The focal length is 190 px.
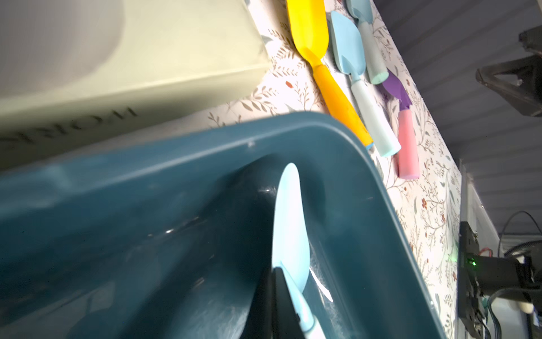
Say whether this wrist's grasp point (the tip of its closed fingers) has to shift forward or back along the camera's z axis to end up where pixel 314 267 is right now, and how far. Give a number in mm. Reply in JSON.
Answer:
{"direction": "forward", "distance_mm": 65}

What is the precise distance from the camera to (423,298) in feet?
0.387

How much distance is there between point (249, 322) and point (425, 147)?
470mm

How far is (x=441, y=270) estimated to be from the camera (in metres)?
0.305

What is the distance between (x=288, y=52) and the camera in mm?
209

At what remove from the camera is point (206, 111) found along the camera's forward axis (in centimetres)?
13.9

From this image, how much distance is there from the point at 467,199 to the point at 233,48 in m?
0.651

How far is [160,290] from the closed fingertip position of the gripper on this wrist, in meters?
0.063

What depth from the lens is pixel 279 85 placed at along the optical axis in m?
0.190

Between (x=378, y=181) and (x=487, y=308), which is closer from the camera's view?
(x=378, y=181)

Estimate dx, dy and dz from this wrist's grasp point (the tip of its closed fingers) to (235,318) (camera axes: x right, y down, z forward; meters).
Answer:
(-0.023, 0.038, 0.025)

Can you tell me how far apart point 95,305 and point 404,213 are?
33.8 cm

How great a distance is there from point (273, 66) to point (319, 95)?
6.6 centimetres

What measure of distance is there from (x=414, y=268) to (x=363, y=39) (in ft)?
1.088

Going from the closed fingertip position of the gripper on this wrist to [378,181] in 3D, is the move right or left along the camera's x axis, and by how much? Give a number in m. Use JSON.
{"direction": "right", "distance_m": 0.066}

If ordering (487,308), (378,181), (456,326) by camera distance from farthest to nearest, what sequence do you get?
(487,308) → (456,326) → (378,181)

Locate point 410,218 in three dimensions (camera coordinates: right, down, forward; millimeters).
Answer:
(209, 70, 285)

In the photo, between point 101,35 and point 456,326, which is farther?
point 456,326

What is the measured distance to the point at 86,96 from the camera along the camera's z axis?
0.231 ft

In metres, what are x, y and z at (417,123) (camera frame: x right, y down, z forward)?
(0.306, -0.088, 0.395)

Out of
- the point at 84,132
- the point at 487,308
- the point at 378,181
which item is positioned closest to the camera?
the point at 84,132

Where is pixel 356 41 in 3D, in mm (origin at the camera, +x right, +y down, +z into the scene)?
(125, -175, 278)

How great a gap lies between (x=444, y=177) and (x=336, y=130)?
1.535 feet

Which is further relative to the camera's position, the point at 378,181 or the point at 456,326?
the point at 456,326

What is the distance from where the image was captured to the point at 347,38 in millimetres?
266

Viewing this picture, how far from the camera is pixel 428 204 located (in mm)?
336

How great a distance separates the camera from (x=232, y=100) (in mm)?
150
